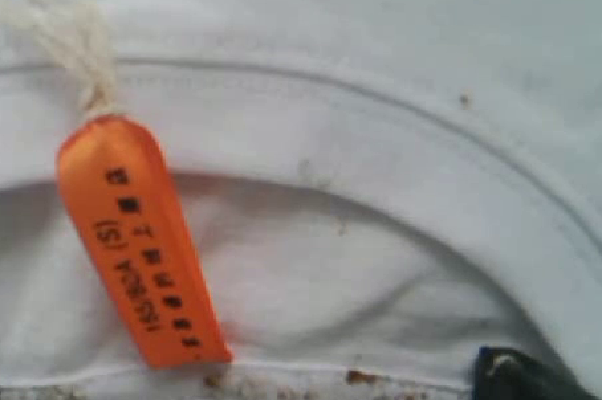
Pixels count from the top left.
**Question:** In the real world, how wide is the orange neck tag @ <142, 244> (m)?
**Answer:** 0.015 m

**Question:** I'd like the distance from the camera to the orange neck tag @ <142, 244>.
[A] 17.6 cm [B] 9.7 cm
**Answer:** [B]

